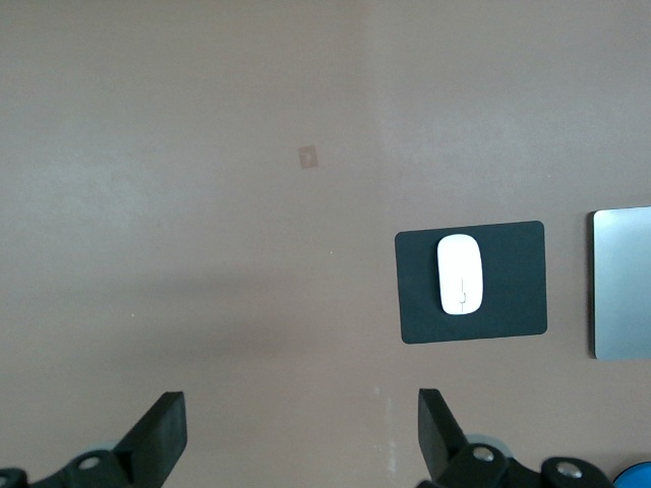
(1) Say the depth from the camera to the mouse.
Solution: 53.8 cm.
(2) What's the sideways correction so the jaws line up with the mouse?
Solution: Right: 18.7 cm.
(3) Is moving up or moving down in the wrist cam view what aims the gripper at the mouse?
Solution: Up.
